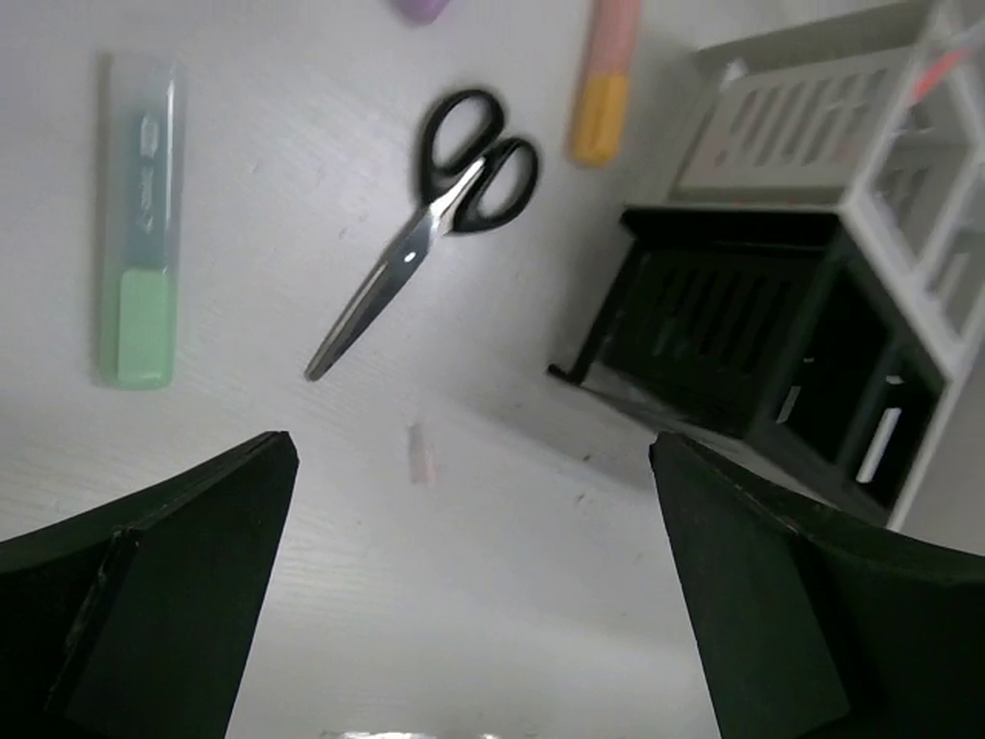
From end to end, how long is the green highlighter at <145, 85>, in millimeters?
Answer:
Estimated 116 millimeters.
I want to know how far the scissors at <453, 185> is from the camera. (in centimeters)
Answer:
Roughly 28 centimeters.
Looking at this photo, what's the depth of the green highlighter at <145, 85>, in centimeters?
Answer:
About 20 centimeters from the camera.
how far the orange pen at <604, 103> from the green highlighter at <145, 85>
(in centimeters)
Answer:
Best guess: 21 centimeters.
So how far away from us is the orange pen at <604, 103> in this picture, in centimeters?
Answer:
Roughly 31 centimeters.
